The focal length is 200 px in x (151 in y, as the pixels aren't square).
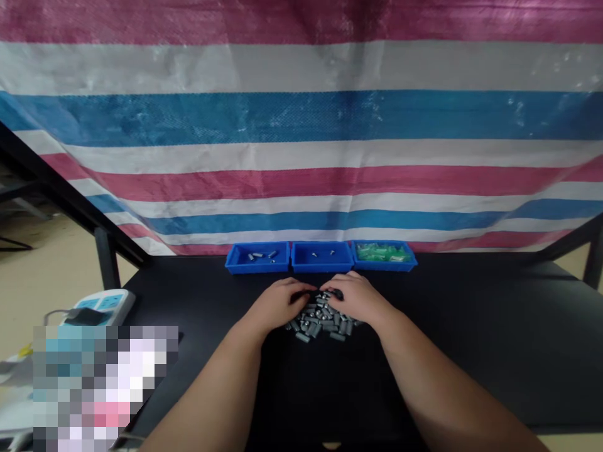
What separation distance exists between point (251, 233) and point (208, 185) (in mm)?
193

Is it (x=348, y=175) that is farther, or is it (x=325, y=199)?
(x=325, y=199)

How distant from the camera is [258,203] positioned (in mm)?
402

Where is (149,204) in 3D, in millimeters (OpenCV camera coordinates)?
(-299, -55, 400)

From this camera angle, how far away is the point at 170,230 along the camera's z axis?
0.47 meters

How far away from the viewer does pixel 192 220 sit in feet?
1.47

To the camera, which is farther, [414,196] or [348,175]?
[414,196]

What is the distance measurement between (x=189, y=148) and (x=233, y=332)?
37.8cm

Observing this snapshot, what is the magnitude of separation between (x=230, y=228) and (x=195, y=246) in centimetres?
15.6

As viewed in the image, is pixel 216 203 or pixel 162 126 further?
pixel 216 203

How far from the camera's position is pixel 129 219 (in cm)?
60.3

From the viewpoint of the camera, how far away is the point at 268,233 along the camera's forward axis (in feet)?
1.64

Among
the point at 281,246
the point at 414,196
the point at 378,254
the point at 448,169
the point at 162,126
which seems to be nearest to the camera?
the point at 162,126

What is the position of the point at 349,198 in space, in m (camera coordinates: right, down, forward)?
(0.100, -0.075, 0.403)

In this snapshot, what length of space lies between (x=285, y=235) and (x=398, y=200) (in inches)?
11.24

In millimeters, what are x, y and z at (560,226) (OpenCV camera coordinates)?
(748, 3, 537)

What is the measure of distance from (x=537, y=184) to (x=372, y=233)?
333 millimetres

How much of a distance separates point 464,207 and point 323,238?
32.6 cm

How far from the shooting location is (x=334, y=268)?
477 millimetres

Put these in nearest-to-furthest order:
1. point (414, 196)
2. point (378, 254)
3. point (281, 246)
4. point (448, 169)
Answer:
point (448, 169), point (414, 196), point (378, 254), point (281, 246)

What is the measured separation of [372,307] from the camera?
32.8cm

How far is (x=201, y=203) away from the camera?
1.308ft

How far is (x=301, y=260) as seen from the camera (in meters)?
0.52
